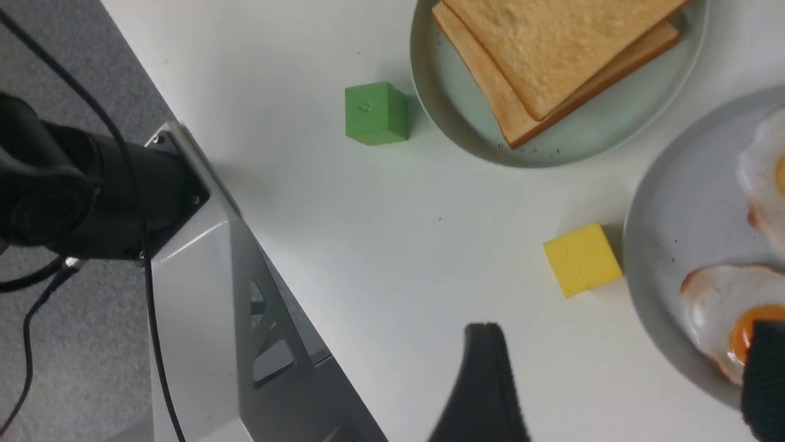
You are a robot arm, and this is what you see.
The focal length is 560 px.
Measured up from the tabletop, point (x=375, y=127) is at 4 cm.
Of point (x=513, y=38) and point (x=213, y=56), point (x=513, y=38) is higher.
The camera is 38 cm above the tabletop.
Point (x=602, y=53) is 5 cm above the tabletop.
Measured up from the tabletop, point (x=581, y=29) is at 5 cm.
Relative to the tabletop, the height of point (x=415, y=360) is 0 cm.
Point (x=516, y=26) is 4 cm above the tabletop.
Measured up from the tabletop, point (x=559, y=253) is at 3 cm.
